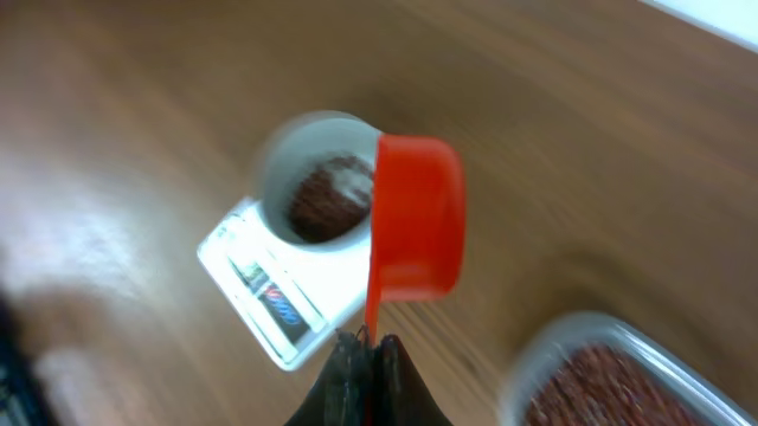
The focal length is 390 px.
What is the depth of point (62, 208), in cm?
47.2
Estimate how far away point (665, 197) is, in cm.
33.8
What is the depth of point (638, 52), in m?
0.387
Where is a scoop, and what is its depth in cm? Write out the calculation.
Pixel: (419, 191)
Edge pixels: (372, 237), (462, 243)
Apparent size = √((462 − 372)² + (243 − 237)²) = 90 px
Actual size ≈ 2.5 cm
Distance = focal length × actual size ÷ apparent size = 390 × 2.5 ÷ 90 = 10.8 cm
